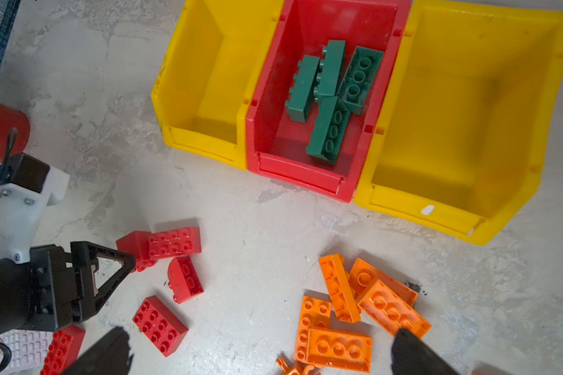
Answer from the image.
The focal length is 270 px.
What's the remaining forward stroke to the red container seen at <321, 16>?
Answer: 11 inches
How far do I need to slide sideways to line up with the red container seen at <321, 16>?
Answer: Right 3 inches
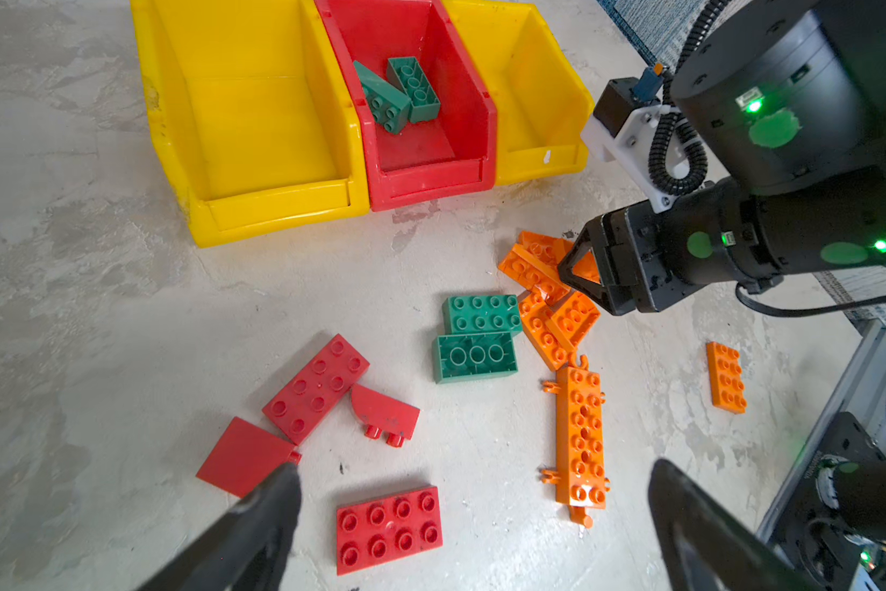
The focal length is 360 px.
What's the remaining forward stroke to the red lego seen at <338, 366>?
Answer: 5 inches
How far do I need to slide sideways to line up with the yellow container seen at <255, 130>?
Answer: Left 7 inches
